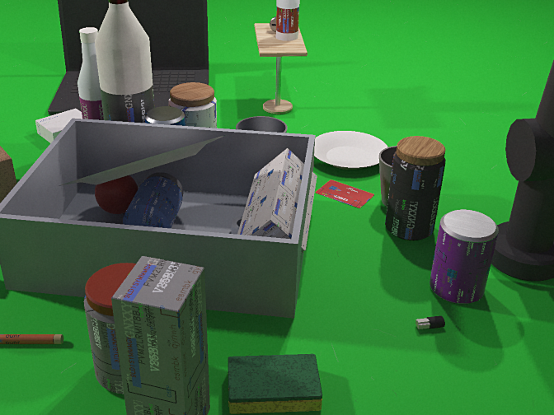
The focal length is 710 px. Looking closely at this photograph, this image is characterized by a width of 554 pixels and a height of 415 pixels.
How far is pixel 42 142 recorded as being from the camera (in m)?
1.339

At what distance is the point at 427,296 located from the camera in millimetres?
977

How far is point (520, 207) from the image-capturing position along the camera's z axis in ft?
3.250

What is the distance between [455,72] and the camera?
168.1 centimetres

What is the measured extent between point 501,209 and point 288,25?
0.535 m

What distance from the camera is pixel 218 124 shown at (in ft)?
4.651

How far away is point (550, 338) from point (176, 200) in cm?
55.6

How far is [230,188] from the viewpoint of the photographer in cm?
118.1

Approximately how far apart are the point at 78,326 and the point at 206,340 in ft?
0.815

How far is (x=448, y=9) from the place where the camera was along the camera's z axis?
2.100 m

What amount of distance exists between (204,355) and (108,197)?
42.2cm

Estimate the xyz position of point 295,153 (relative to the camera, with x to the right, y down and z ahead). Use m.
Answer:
(0.029, -0.086, 1.131)

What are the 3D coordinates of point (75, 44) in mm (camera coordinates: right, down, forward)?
(-455, -368, 1585)

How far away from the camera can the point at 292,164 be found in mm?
1084

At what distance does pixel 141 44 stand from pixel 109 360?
553mm

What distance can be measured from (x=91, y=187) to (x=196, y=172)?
18.5cm

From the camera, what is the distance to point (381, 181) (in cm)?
115.8

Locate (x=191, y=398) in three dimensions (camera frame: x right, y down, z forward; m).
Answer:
(-0.087, 0.195, 0.720)
